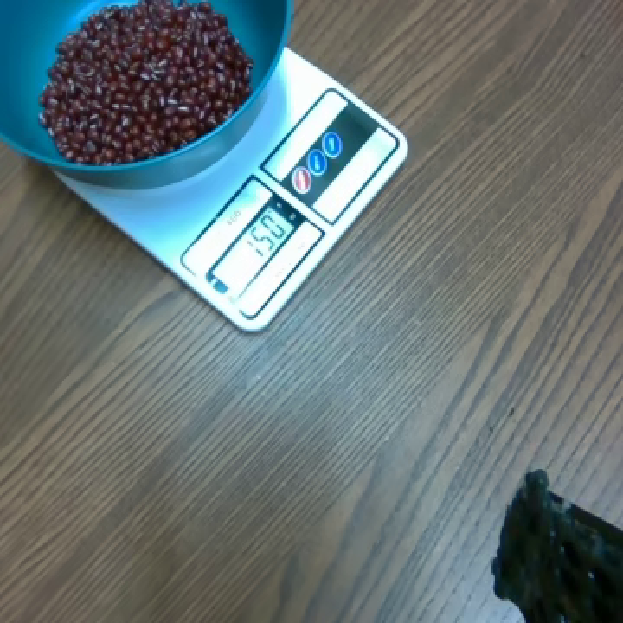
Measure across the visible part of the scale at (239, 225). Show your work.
Real size ~ 15.1 cm
Edge pixels: (157, 258), (315, 68)
Apparent size = sqrt((315 - 157)**2 + (258 - 68)**2) = 247 px
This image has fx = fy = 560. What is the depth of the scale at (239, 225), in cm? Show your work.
Depth = focal length * real size / apparent size = 560 * 15.1 / 247 = 34.2 cm
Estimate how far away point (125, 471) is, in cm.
32.4
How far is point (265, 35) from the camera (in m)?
0.301
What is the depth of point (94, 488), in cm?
32.3
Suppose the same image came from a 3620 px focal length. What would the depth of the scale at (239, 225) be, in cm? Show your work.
Depth = focal length * real size / apparent size = 3620 * 15.1 / 247 = 221.3 cm
